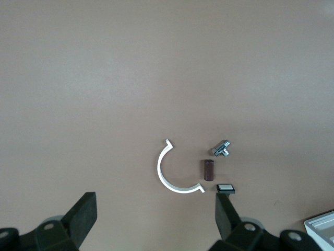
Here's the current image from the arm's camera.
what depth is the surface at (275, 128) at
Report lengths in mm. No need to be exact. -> 622 mm, roughly.
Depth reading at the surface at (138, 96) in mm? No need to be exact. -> The depth is 610 mm.
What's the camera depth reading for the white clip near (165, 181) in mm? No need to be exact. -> I'd say 628 mm.
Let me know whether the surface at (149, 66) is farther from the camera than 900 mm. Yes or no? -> No.
